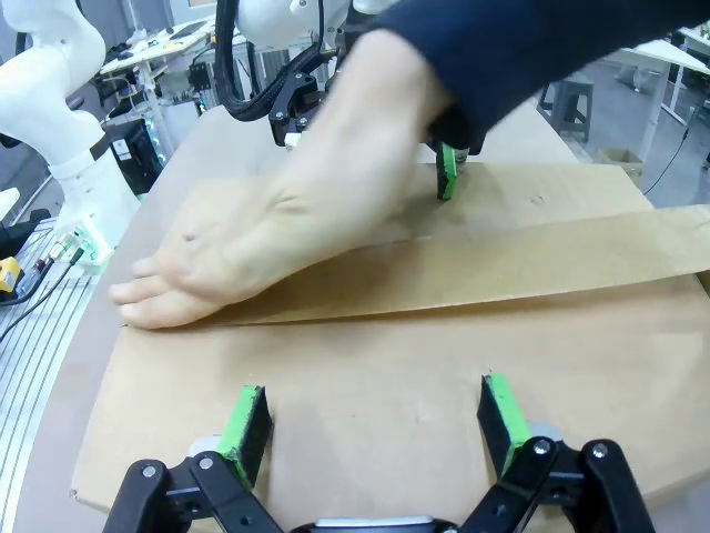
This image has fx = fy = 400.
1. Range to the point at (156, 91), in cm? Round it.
About 193 cm.
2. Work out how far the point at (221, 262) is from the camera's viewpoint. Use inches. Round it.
About 7 in.
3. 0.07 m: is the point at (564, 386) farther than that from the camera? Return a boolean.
True
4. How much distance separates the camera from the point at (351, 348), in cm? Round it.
About 18 cm.
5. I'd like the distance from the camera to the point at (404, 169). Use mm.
About 160 mm.
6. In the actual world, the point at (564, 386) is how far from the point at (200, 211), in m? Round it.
About 0.24 m.
